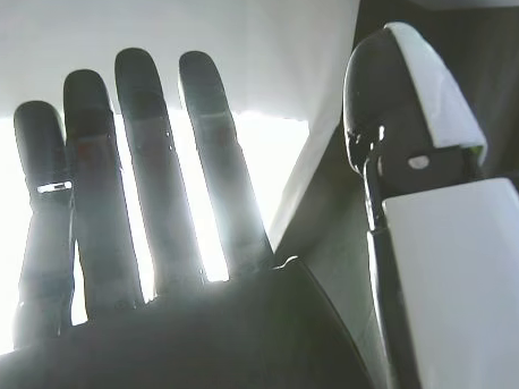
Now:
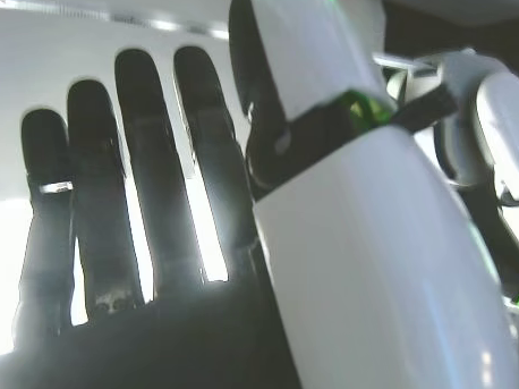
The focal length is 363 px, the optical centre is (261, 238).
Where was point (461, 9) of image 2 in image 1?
out of view
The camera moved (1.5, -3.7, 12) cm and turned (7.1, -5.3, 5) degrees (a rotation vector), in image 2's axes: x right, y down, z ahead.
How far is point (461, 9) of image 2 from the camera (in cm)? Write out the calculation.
Same point in image 1: out of view, so can't triangulate
Estimated depth ~ 47.9 cm
